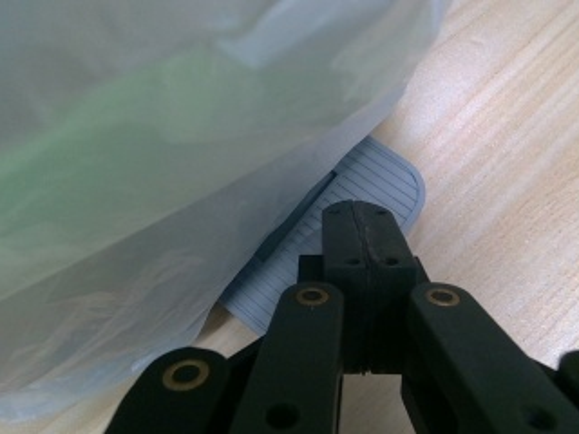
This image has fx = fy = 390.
Query: How far are the surface at (355, 152) and the surface at (474, 165) from each other in centimeters? Return JSON.
Result: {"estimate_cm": 4.1}
Query: How far apart, point to point, are the surface at (474, 64) and the ribbed grey pedal at pixel (373, 187) in centimeters? Return JSON.
Result: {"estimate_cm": 7.1}
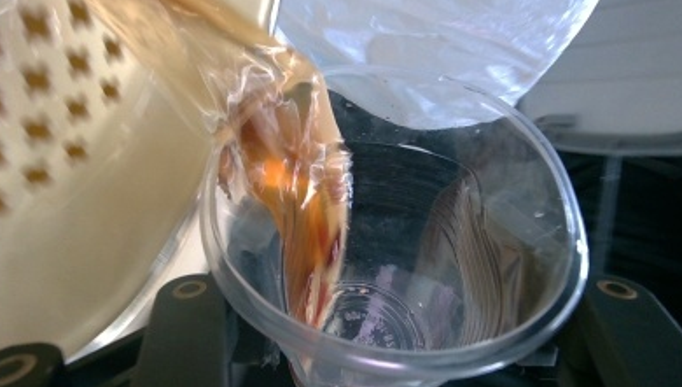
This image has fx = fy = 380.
Query: How far are the strainer at pixel (53, 118) and the surface at (118, 14) from each other in centimeters? Return JSON.
Result: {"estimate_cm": 3.1}
Query: How far apart, point to point, are the surface at (151, 167) and the surface at (154, 49) in centimeters? Return JSON.
Result: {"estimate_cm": 3.4}
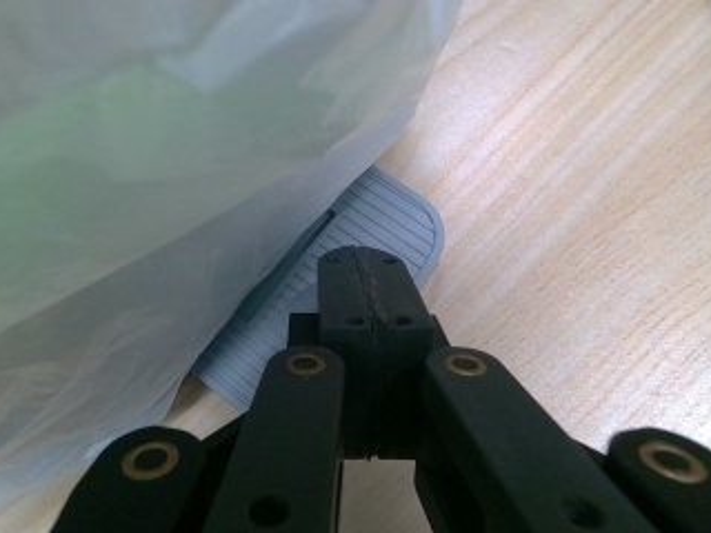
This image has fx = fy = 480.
Query: How far are the surface at (634, 63) and the surface at (545, 165) from each other in centimeters? Return JSON.
Result: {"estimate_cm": 4.4}
Query: How far apart, point to point, are the surface at (658, 360) and the surface at (581, 338) in centimeters? Return JSON.
Result: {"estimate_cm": 1.6}
